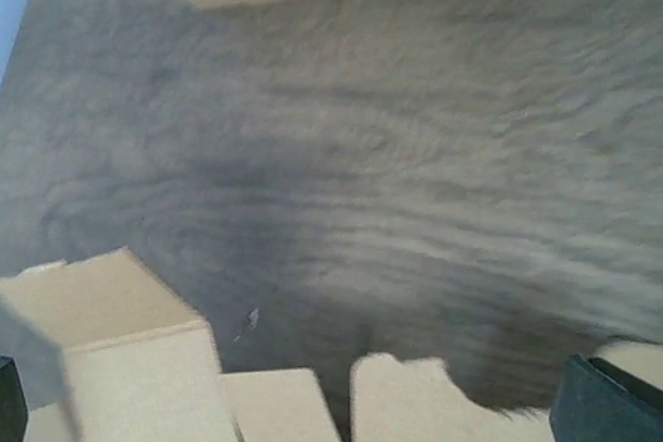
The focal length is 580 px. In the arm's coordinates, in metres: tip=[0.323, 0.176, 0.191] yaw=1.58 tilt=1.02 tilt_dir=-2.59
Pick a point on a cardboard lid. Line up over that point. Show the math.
Cardboard lid: at (91, 303)
Where the gripper would land: (590, 403)
Offset right in the picture ≈ -0.187 m
Offset up in the picture ≈ 0.045 m
Picture right, in the arm's axes = (cos(yaw), sin(yaw)) = (cos(1.58), sin(1.58)) = (-0.009, 1.000)
Picture up, in the arm's axes = (-sin(yaw), cos(yaw)) = (-1.000, -0.009)
Move = offset right · picture right + offset up · picture up = -0.187 · (-0.009, 1.000) + 0.045 · (-1.000, -0.009) = (-0.043, -0.187) m
Goal = tip + move = (0.323, 0.176) + (-0.043, -0.187) = (0.280, -0.011) m
Distance to move = √((-0.043)² + (-0.187)²) = 0.192 m
Lined up to begin with (within 0.02 m)? 0.192 ≥ 0.02, so no
